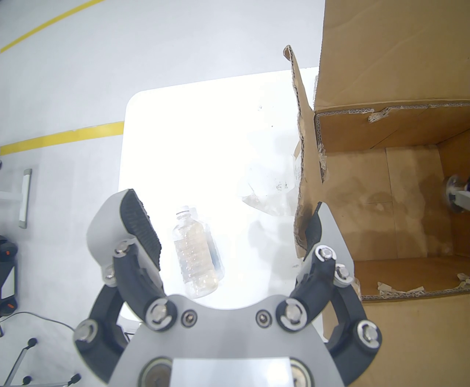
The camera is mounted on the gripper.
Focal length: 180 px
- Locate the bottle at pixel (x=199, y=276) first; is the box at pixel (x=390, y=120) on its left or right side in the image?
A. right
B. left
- A.
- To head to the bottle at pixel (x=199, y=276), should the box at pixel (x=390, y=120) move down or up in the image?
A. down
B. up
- A.
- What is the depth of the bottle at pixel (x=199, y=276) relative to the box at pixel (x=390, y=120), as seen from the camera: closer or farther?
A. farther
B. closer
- A.
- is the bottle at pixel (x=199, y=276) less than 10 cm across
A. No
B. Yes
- B.
